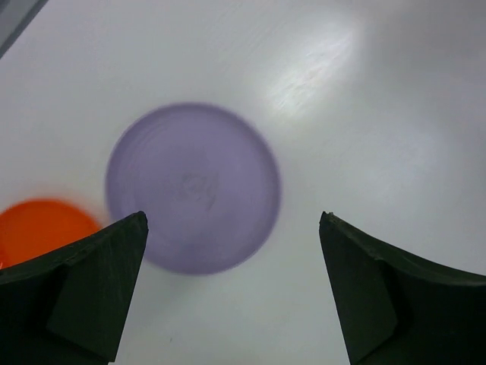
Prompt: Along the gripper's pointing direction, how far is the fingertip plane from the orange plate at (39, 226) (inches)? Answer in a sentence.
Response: Along the gripper's pointing direction, the orange plate at (39, 226) lies ahead of the fingertips by 4.3 inches.

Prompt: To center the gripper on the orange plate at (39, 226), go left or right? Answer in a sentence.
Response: Relative to the end effector, the orange plate at (39, 226) falls on the left.

